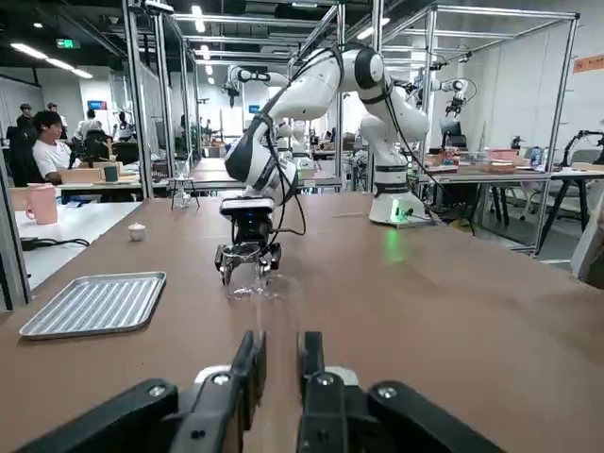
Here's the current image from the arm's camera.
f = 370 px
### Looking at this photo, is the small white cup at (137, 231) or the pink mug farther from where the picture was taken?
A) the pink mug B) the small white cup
A

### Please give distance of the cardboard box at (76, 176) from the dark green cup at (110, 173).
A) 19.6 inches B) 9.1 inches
B

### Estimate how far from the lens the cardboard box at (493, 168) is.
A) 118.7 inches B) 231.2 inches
A

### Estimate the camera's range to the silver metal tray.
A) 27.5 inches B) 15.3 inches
A

